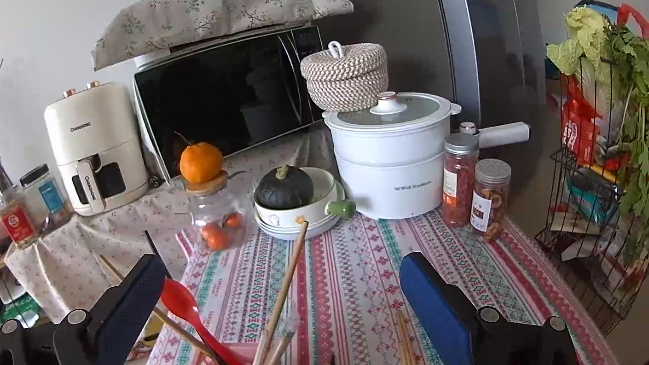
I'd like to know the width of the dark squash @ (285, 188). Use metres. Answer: 0.098 metres wide.
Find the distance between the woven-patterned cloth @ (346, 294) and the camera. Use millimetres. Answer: Estimated at 354 millimetres.
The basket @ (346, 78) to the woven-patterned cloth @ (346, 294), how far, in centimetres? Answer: Just about 33.7 centimetres.
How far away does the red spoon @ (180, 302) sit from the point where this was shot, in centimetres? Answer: 21.1 centimetres from the camera.
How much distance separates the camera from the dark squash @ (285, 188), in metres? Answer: I'd say 0.469 metres.
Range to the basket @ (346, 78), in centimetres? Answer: Close to 44.9 centimetres.
